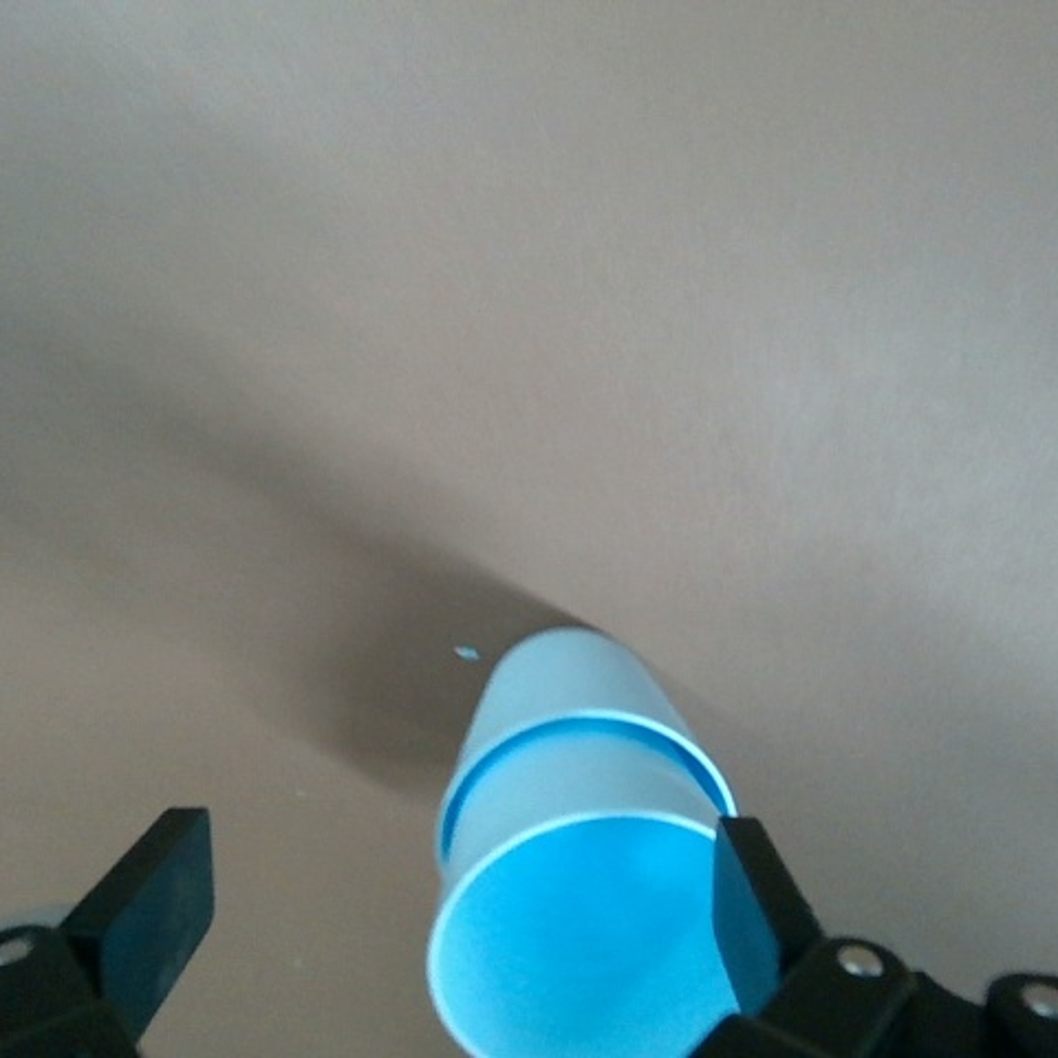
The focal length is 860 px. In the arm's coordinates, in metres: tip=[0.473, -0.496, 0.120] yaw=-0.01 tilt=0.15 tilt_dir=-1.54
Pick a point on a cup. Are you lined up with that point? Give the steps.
Cup: pixel (580, 929)
Spot straight below the gripper: (466, 840)
Offset right in the image ≈ 0.024 m
Offset up in the image ≈ -0.038 m
Image right, in the arm's axes = (cos(yaw), sin(yaw)) = (cos(-0.01), sin(-0.01)) = (1.000, -0.010)
Image up, in the arm's axes = (-sin(yaw), cos(yaw)) = (0.010, 1.000)
Move = offset right × image right + offset up × image up = 0.024 × (1.000, -0.010) + (-0.038) × (0.010, 1.000) = (0.024, -0.038) m
Goal = tip + move = (0.473, -0.496) + (0.024, -0.038) = (0.497, -0.534) m
Distance to move = √(0.024² + (-0.038)²) = 0.045 m
Lined up (within 0.02 m)? 0.045 ≥ 0.02, so no
